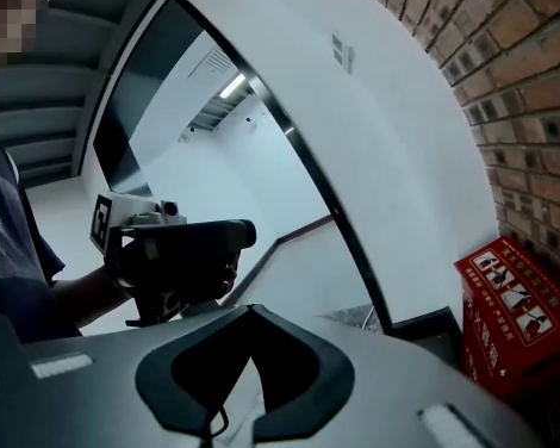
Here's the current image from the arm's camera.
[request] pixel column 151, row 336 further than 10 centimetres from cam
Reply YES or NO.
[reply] NO
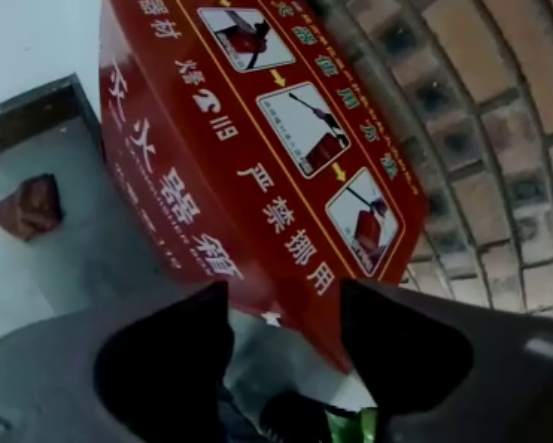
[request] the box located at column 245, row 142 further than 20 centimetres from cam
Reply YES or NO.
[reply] NO
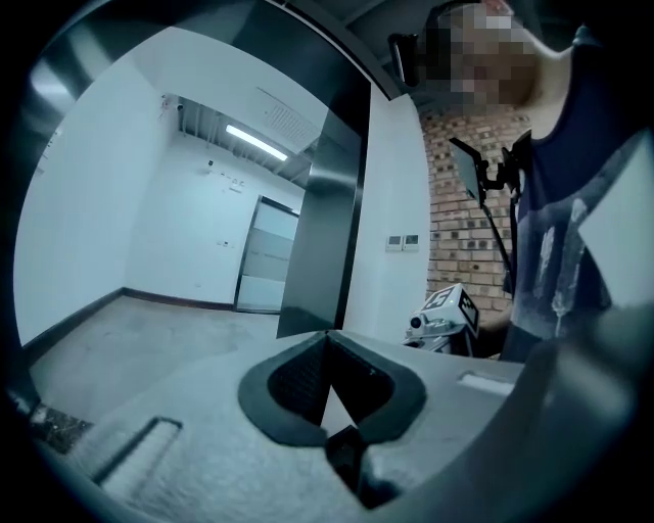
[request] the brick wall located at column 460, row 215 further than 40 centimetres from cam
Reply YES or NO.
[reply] YES
